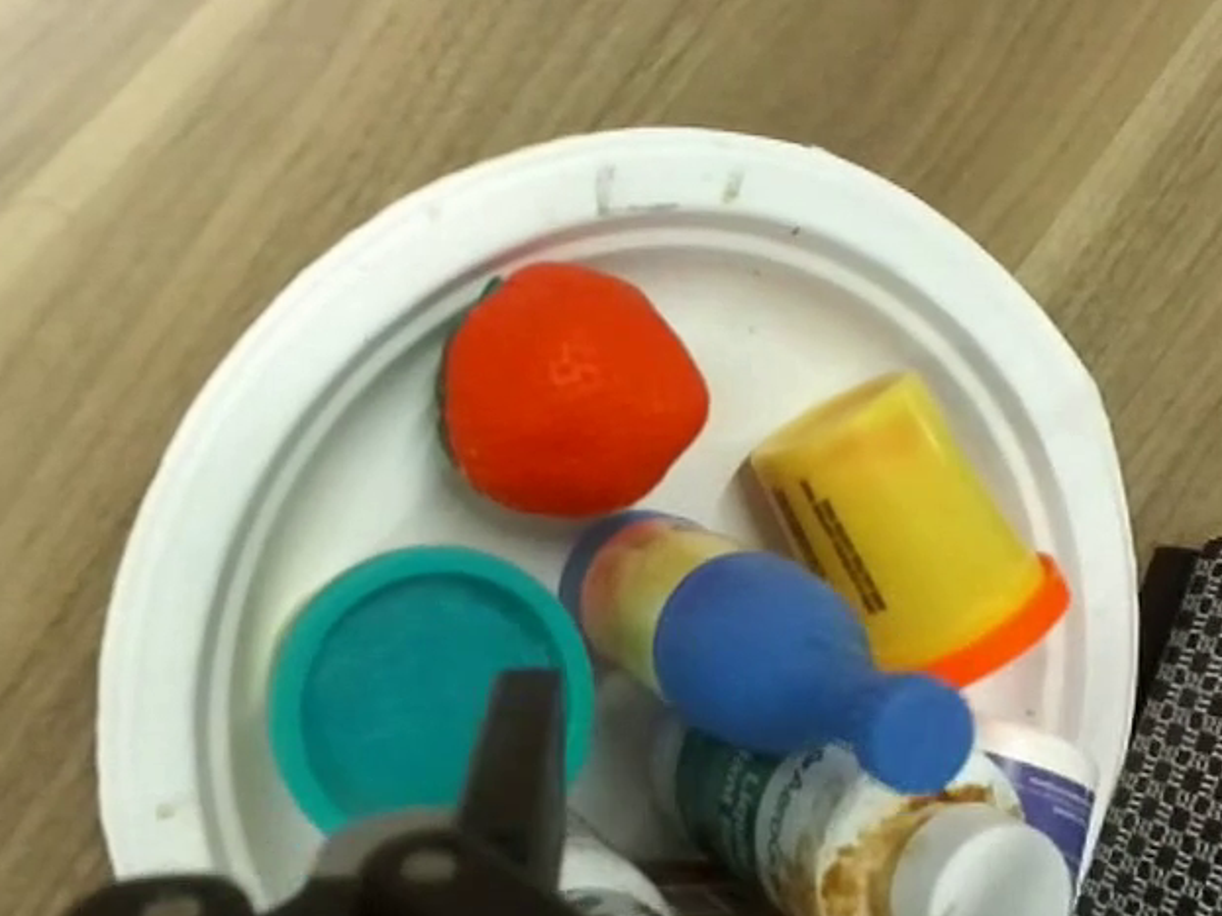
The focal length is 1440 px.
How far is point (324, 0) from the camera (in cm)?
26.0
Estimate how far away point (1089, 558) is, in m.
0.32
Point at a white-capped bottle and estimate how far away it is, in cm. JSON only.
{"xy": [864, 858], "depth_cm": 22.9}
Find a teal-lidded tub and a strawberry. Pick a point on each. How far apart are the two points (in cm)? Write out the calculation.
Teal-lidded tub: at (424, 681), depth ≈ 22.3 cm
Strawberry: at (569, 393), depth ≈ 24.0 cm
Gap in the image plane ≈ 5.1 cm
Depth gap = 24.0 - 22.3 = 1.7 cm
Straight-line distance = √(gap in the image plane² + depth gap²) = √(5.1² + 1.7²) = 5.4 cm
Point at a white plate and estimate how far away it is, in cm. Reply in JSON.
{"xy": [677, 163], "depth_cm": 26.7}
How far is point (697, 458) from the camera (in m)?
0.30
